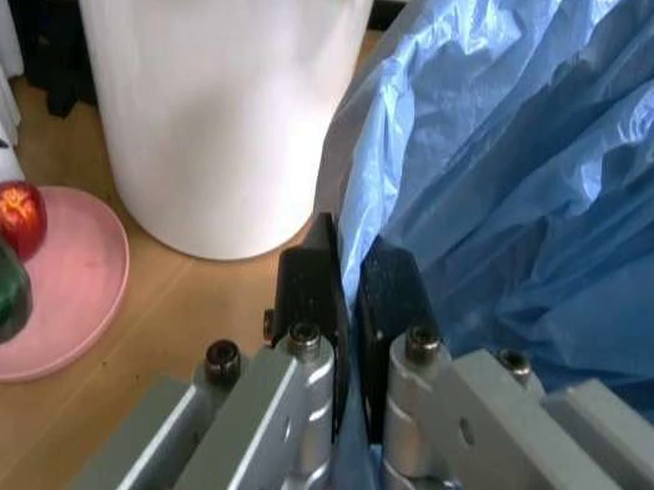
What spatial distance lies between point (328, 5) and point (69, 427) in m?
0.42

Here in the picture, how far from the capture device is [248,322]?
0.53 metres

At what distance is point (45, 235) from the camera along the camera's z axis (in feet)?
1.61

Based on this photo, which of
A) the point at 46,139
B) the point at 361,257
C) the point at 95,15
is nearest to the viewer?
the point at 361,257

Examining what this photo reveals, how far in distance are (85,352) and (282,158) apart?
0.29m

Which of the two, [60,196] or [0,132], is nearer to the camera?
[0,132]

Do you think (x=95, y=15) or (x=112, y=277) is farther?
(x=112, y=277)

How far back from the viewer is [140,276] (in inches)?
20.58

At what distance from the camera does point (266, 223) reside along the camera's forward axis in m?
0.54

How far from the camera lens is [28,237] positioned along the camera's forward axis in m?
0.46

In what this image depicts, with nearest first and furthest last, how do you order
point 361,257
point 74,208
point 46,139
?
point 361,257 < point 74,208 < point 46,139

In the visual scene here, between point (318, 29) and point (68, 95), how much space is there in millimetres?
467

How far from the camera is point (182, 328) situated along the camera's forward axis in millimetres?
505

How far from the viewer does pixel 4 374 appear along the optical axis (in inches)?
16.01

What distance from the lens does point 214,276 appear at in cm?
55.3

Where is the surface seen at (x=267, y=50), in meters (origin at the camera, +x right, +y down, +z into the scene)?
(-0.057, -0.140, 0.383)

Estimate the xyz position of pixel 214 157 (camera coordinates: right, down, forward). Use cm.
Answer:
(-12.9, -7.5, 45.4)

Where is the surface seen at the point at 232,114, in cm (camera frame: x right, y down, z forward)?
(-10.0, -10.4, 42.1)

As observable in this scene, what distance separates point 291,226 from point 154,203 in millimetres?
190

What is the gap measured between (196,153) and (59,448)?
0.28 metres

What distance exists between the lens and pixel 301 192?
0.55 m

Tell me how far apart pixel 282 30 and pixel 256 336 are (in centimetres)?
29.0

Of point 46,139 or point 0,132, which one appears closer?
point 0,132
